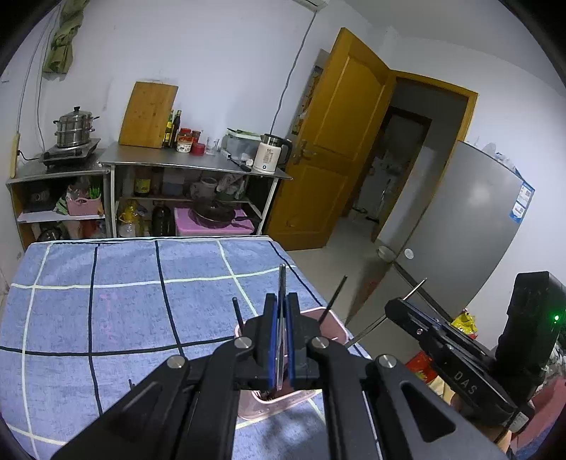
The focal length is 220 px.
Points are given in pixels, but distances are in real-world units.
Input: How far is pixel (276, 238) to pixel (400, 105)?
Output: About 2.73 meters.
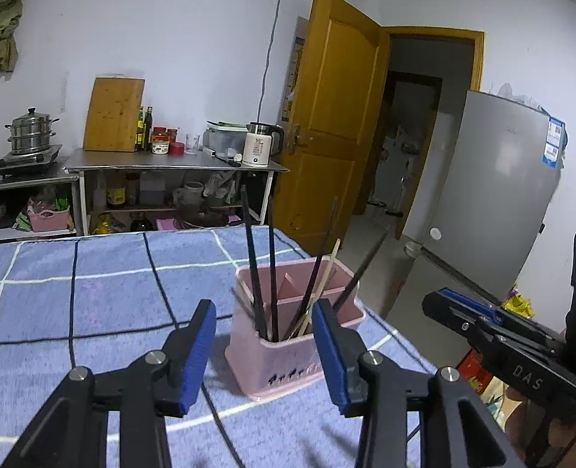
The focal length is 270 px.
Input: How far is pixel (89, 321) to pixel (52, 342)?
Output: About 0.07 meters.
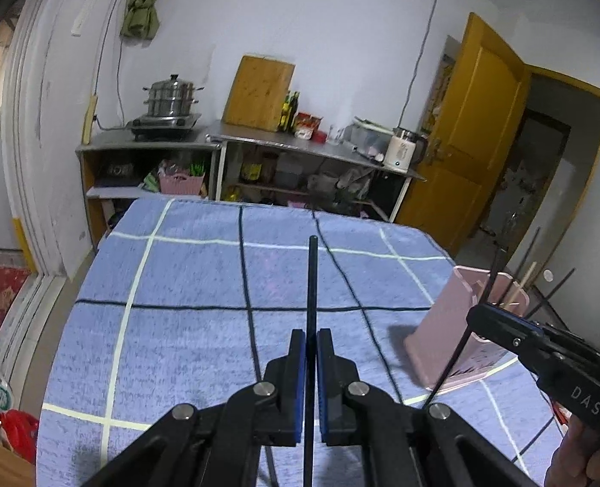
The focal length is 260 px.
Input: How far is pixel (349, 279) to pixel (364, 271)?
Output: About 0.05 meters.
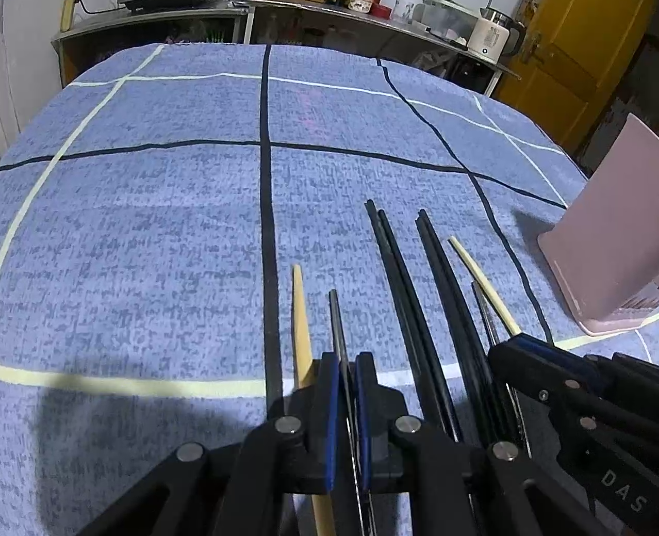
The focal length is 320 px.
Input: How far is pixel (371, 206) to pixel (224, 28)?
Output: About 1.08 meters.
